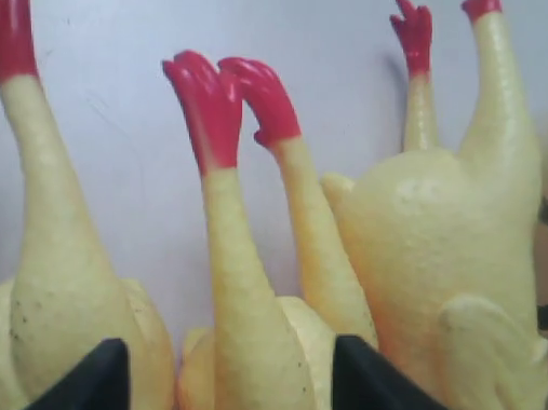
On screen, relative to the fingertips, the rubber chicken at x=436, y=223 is higher.
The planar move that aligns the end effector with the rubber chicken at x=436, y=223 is 0.08 m right and 0.01 m up.
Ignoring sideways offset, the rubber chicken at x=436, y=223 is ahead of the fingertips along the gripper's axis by 0.09 m.
